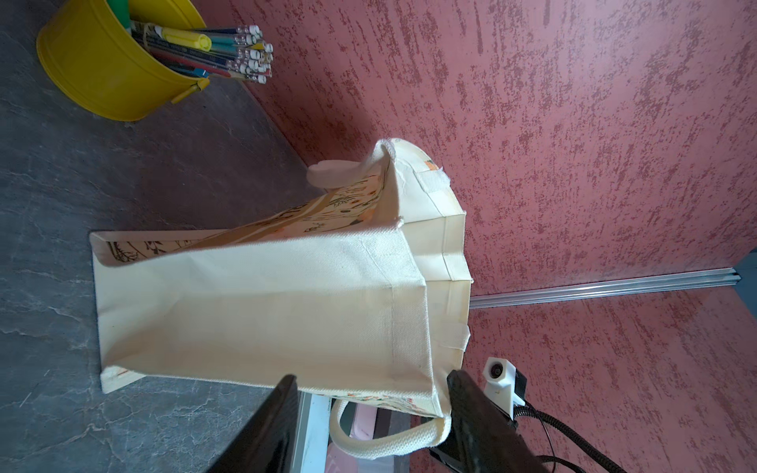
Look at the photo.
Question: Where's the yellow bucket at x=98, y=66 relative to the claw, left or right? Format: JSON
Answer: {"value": "left"}

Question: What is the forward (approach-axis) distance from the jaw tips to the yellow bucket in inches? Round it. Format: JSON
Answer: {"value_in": 8}

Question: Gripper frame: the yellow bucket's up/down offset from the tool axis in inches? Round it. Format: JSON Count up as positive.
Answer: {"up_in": 4}

